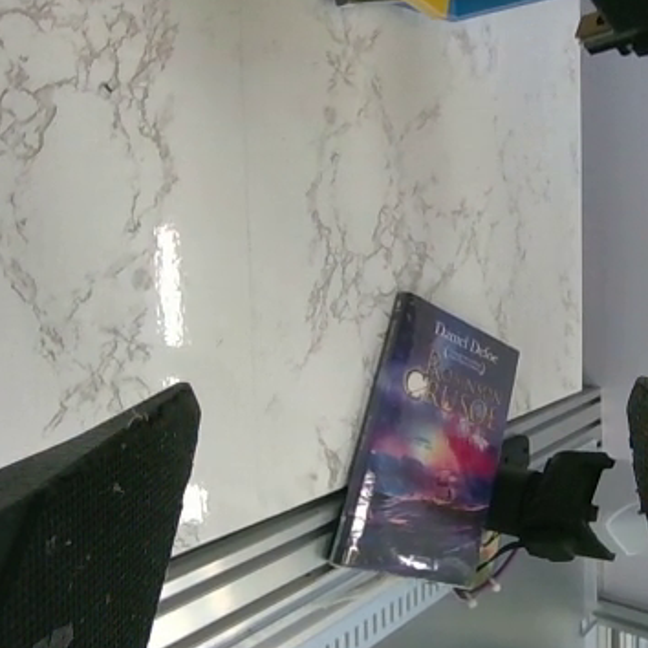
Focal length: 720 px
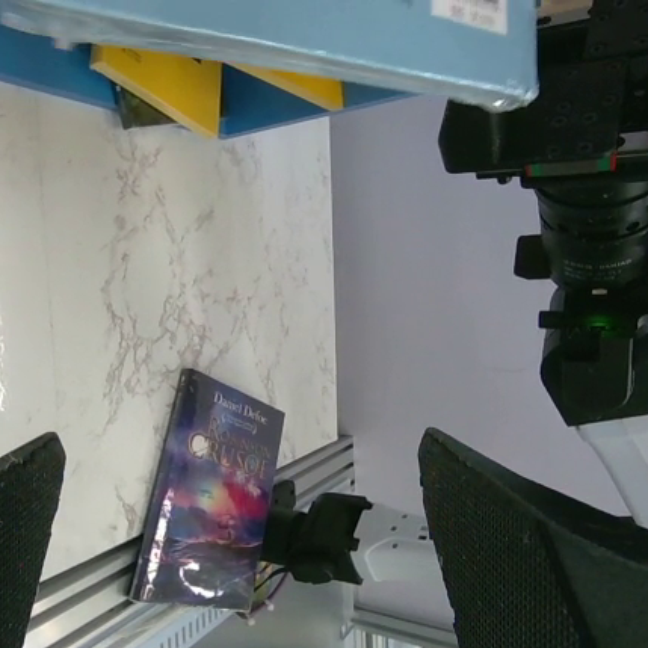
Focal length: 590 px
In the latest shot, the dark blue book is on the left.
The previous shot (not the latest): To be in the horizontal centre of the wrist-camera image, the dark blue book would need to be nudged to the left.
